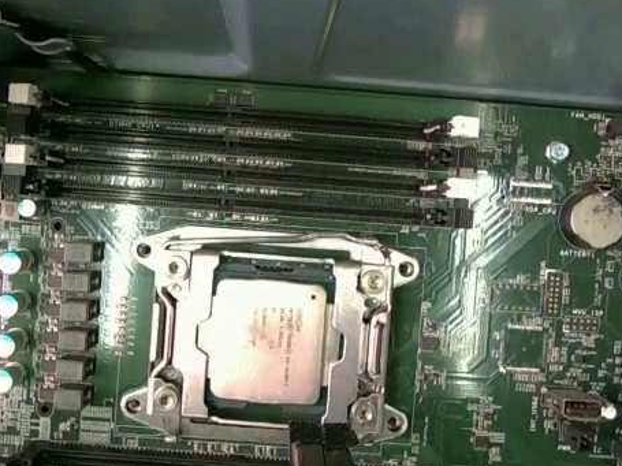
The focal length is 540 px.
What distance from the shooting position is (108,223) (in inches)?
7.49

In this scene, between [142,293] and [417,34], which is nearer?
[417,34]

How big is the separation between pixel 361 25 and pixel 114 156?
0.100m

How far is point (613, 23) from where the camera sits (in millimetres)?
129

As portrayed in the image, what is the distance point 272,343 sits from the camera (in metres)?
0.187

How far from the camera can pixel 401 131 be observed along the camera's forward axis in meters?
0.193

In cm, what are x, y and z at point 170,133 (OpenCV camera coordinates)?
(-5.0, -3.5, 18.9)

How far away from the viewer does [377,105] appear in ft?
0.636

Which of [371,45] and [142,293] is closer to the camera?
[371,45]

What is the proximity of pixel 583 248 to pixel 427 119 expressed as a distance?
73 millimetres

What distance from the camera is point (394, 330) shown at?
0.651ft

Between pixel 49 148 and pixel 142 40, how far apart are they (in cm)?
5.0

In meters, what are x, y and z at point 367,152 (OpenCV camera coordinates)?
(0.020, -0.029, 0.193)

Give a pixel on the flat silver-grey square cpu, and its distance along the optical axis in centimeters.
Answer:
[267,339], 18.7 centimeters

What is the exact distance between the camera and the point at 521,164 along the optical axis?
20.0 cm

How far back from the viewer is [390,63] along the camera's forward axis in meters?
0.169

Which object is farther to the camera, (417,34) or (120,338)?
(120,338)

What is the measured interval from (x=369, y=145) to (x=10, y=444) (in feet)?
0.553
